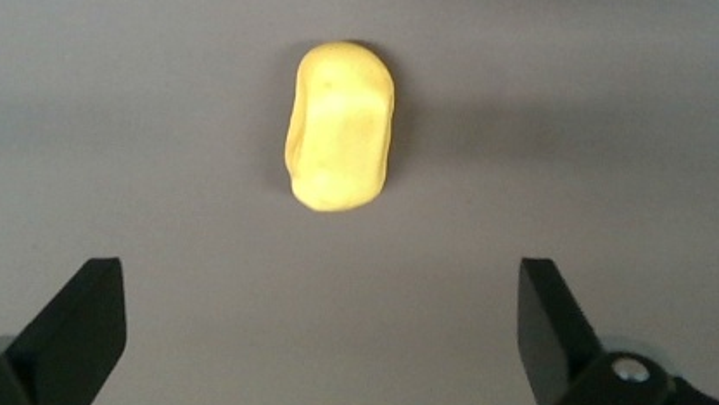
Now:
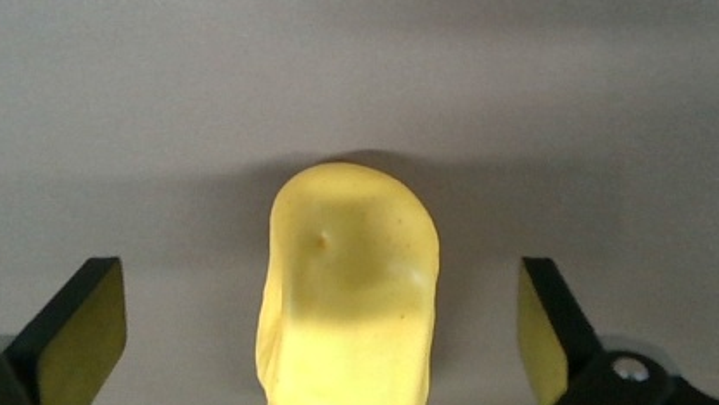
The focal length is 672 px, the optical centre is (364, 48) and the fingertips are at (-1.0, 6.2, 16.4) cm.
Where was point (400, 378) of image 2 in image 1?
[369, 155]
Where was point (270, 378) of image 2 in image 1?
[298, 163]
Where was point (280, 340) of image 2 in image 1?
[303, 137]
